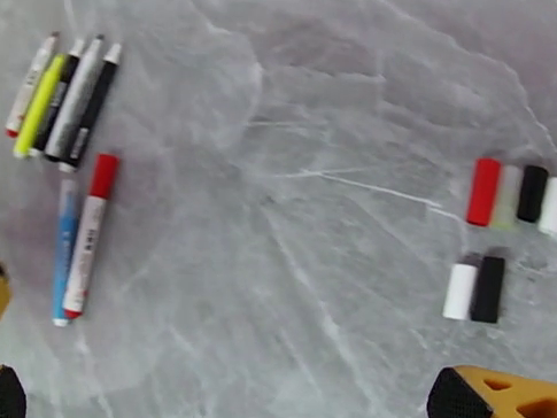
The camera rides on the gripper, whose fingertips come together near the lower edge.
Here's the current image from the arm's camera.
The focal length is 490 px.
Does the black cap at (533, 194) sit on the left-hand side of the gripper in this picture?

no

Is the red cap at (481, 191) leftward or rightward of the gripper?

right

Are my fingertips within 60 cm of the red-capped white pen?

yes

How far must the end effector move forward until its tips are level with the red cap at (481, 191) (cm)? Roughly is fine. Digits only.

16

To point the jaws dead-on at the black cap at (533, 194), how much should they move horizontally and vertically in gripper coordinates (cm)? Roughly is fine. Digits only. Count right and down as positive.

[18, 4]

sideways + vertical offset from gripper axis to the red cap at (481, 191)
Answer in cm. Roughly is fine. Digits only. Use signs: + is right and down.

[15, 5]

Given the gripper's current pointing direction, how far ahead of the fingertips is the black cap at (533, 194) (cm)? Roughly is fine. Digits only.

14

